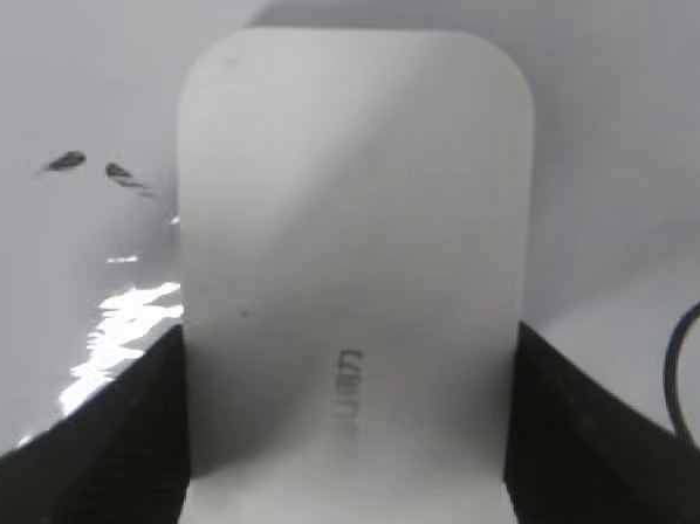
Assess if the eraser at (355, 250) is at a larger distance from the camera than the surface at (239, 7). no
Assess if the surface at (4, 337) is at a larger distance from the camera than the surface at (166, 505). yes
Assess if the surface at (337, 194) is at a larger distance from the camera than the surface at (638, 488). yes
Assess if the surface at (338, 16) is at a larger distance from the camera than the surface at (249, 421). yes
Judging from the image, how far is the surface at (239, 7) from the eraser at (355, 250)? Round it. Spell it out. seven centimetres
